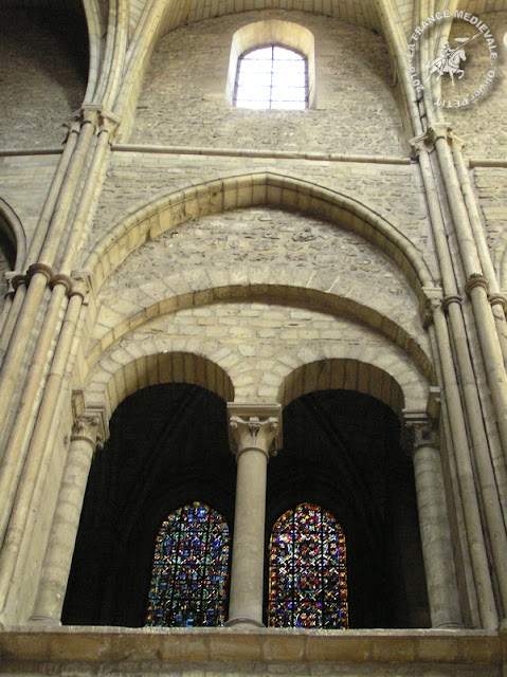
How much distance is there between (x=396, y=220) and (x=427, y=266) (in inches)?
35.9

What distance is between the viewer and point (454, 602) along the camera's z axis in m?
6.82

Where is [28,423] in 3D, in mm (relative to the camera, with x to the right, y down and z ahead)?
(-1853, 700, 7211)

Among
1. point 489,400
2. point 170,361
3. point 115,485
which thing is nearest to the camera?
point 489,400

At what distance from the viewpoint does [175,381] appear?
9.08m

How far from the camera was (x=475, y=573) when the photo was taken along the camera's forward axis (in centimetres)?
644

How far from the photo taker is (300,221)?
10383mm

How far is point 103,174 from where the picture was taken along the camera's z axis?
1041 centimetres

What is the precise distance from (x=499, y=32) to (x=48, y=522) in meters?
10.5

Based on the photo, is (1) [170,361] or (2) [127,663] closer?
(2) [127,663]

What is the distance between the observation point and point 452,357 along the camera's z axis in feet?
26.4

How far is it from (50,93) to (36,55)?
127cm

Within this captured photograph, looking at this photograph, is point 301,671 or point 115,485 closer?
point 301,671

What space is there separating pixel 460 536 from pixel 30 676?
3336mm

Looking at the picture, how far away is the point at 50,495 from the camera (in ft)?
24.1

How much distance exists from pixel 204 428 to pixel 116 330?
13.2 ft

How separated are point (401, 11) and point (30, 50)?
224 inches

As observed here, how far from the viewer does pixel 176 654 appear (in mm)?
6113

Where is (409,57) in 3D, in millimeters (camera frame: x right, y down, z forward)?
(2160, -3901, 12180)

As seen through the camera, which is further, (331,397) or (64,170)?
(331,397)

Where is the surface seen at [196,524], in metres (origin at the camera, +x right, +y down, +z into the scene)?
(-0.77, 2.49, 11.77)

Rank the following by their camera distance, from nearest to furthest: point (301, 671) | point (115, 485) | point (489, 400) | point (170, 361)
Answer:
1. point (301, 671)
2. point (489, 400)
3. point (170, 361)
4. point (115, 485)

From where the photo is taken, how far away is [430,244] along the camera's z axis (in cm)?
948
